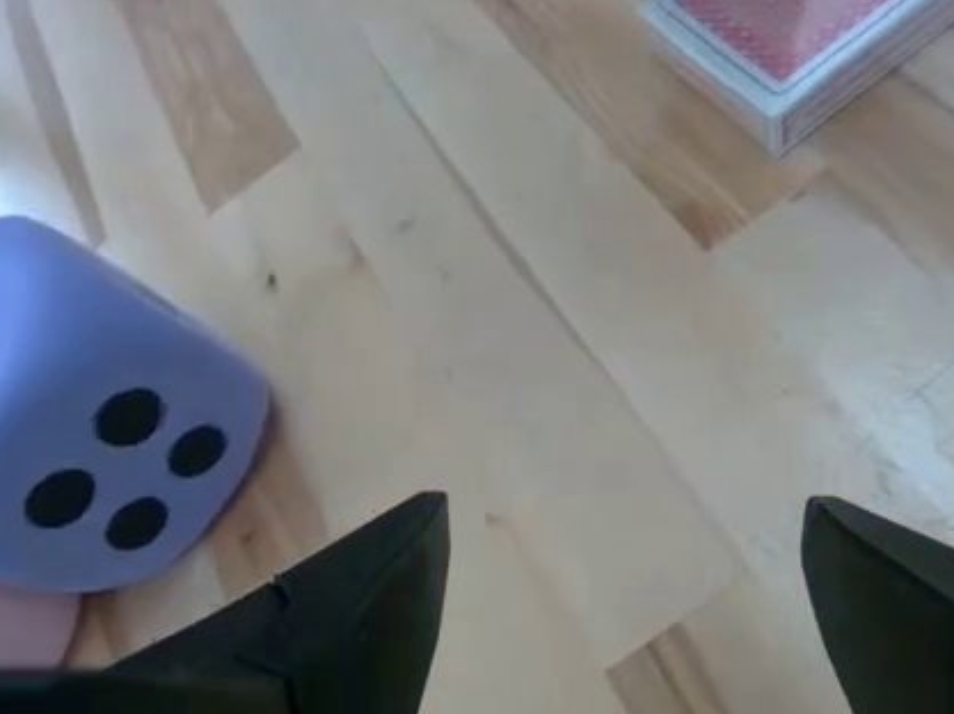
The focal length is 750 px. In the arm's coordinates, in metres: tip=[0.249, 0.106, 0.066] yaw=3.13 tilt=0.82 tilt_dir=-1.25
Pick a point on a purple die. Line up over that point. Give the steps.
Purple die: at (46, 413)
Spot straight below the gripper: (713, 598)
Gap right in the image: about -0.144 m
Gap up in the image: about 0.038 m
Image right, in the arm's axes = (cos(yaw), sin(yaw)) = (cos(3.13), sin(3.13)) = (-1.000, 0.012)
Image up, in the arm's axes = (-sin(yaw), cos(yaw)) = (-0.012, -1.000)
Move = gap right * image right + gap up * image up = -0.144 * (-1.000, 0.012) + 0.038 * (-0.012, -1.000) = (0.144, -0.040) m
Goal = tip + move = (0.249, 0.106) + (0.144, -0.040) = (0.393, 0.066) m
Distance to move = sqrt(0.144^2 + (-0.040)^2) = 0.149 m
Lined up to begin with (within 0.02 m)? 0.149 >= 0.02, so no
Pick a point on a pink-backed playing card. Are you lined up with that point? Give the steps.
Pink-backed playing card: at (778, 19)
Spot straight below the gripper: (713, 598)
Gap right in the image: about 0.035 m
Gap up in the image: about 0.179 m
Image right, in the arm's axes = (cos(yaw), sin(yaw)) = (cos(3.13), sin(3.13)) = (-1.000, 0.012)
Image up, in the arm's axes = (-sin(yaw), cos(yaw)) = (-0.012, -1.000)
Move = gap right * image right + gap up * image up = 0.035 * (-1.000, 0.012) + 0.179 * (-0.012, -1.000) = (-0.037, -0.179) m
Goal = tip + move = (0.249, 0.106) + (-0.037, -0.179) = (0.212, -0.073) m
Distance to move = sqrt((-0.037)^2 + (-0.179)^2) = 0.183 m
Lined up (within 0.02 m)? 0.183 >= 0.02, so no
